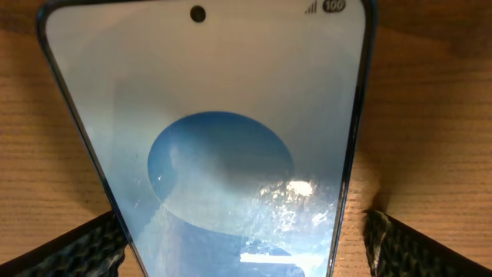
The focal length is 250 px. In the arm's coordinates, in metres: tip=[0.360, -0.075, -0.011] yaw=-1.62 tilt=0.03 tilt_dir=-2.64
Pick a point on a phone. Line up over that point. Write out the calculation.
Phone: at (230, 115)
Spot straight below the gripper: (245, 227)
Gap right in the picture ≈ -0.005 m
Gap up in the picture ≈ 0.047 m
Picture right, in the arm's axes = (cos(yaw), sin(yaw)) = (cos(-1.62), sin(-1.62)) = (-0.049, -0.999)
Picture up, in the arm's axes = (-sin(yaw), cos(yaw)) = (0.999, -0.049)
Move = gap right · picture right + gap up · picture up = -0.005 · (-0.049, -0.999) + 0.047 · (0.999, -0.049) = (0.047, 0.003) m
Target = tip + move = (0.360, -0.075) + (0.047, 0.003) = (0.407, -0.072) m
Distance to move = √(0.047² + 0.003²) = 0.047 m
Lined up already (within 0.02 m)? 0.047 ≥ 0.02, so no
